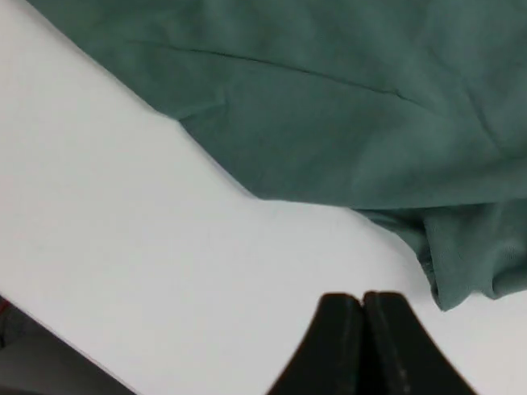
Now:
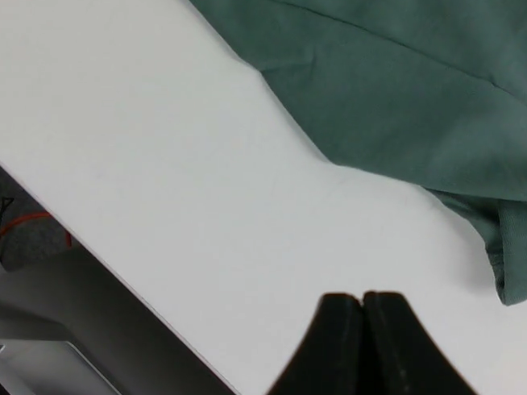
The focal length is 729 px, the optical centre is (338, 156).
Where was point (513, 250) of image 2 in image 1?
[441, 255]
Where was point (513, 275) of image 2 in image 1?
[445, 280]
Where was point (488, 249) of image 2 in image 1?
[420, 258]
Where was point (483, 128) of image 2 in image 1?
[395, 141]
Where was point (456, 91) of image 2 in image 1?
[365, 109]
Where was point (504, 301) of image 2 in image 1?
[441, 306]
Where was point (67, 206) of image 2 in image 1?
[14, 284]
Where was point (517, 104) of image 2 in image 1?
[424, 112]
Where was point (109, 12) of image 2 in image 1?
[26, 87]
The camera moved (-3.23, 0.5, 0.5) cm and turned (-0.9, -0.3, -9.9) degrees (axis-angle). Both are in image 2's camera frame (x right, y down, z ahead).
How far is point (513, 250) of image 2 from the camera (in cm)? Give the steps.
Match in image 1: (441, 255)
Lens distortion: small
Without the rotation = (441, 255) rotated by (0.9, 0.3, 9.9) degrees = (427, 260)
Parallax in x = 427 - 513 = -86 px
Pixels from centre = 427 - 338 = 89 px
Depth = (focal length × move right - pixels from centre × move ahead) / parallax = (729 × (-3.23) - 89 × 0.5) / (-86) = (-2354.67 - 44.5) / (-86) = -2399.17 / (-86) = 27.9 cm
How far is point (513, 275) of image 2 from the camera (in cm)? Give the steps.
Match in image 1: (445, 280)
Lens distortion: small
Without the rotation = (445, 280) rotated by (0.9, 0.3, 9.9) degrees = (427, 285)
Parallax in x = 427 - 513 = -86 px
Pixels from centre = 427 - 338 = 89 px
Depth = (focal length × move right - pixels from centre × move ahead) / parallax = (729 × (-3.23) - 89 × 0.5) / (-86) = (-2354.67 - 44.5) / (-86) = -2399.17 / (-86) = 27.9 cm
